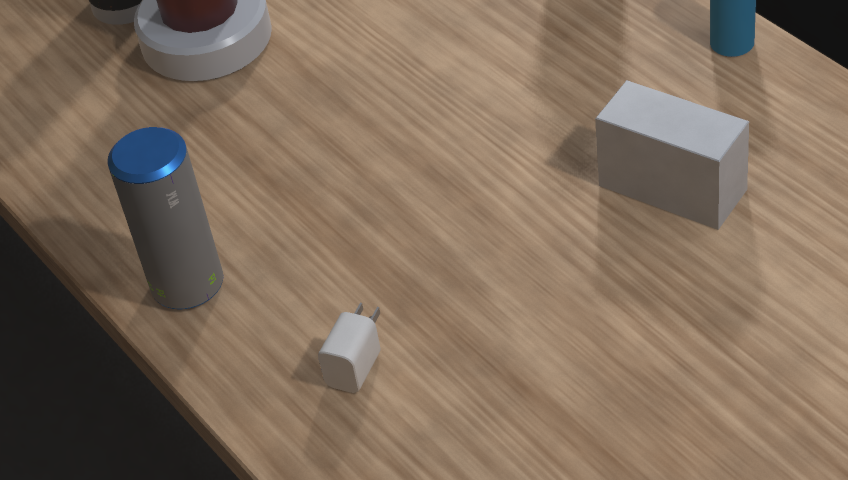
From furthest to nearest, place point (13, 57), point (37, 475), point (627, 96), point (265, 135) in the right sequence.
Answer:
point (37, 475), point (13, 57), point (265, 135), point (627, 96)

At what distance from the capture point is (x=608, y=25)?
4.576 ft

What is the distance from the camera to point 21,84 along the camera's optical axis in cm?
142.7

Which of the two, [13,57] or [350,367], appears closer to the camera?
[350,367]

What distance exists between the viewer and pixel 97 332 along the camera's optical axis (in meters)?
2.058

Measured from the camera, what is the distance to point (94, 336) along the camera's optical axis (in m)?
2.055

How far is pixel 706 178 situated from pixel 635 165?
57 mm

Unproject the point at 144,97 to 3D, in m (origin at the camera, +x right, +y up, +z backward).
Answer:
(-0.224, 0.114, -1.399)

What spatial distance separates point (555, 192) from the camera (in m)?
1.273

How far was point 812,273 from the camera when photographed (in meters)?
1.192

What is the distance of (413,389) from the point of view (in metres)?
1.162

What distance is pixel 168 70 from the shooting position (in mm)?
1399

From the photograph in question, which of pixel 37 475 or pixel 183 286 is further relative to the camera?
pixel 37 475

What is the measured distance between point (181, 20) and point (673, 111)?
16.20 inches

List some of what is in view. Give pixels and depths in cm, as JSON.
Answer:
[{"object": "plug", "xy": [350, 350], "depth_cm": 114.2}]

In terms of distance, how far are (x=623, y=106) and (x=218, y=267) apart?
0.307 meters

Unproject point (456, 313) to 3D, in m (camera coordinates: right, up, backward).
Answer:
(0.022, -0.051, -1.204)

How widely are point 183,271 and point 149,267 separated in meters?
0.024
